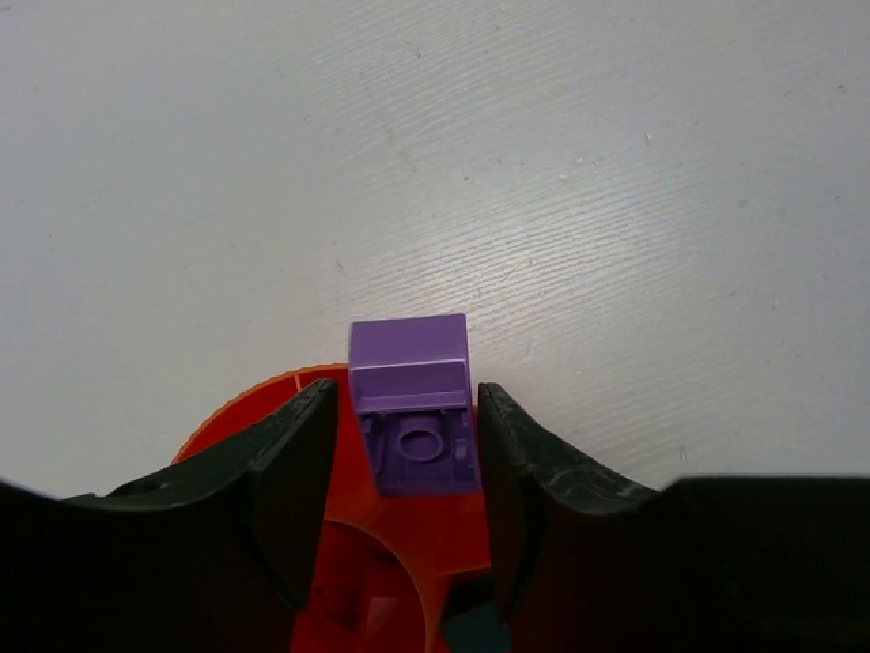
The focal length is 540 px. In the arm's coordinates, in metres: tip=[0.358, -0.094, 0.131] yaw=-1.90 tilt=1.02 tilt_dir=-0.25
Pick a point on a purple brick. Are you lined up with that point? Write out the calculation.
Purple brick: pixel (409, 363)
Going straight down, the gripper lands at: (405, 391)
Error right in the image ≈ 0.004 m
Error up in the image ≈ 0.008 m
Image right, in the arm's axes = (cos(yaw), sin(yaw)) = (cos(-1.90), sin(-1.90)) = (-0.323, -0.946)
Image up, in the arm's axes = (-sin(yaw), cos(yaw)) = (0.946, -0.323)
Move = error right × image right + error up × image up = 0.004 × (-0.323, -0.946) + 0.008 × (0.946, -0.323) = (0.006, -0.006) m
New position = tip + move = (0.358, -0.094) + (0.006, -0.006) = (0.364, -0.100) m
Length of the move = √(0.006² + (-0.006)²) = 0.008 m
Lined up (within 0.02 m)? 0.008 < 0.02, so yes
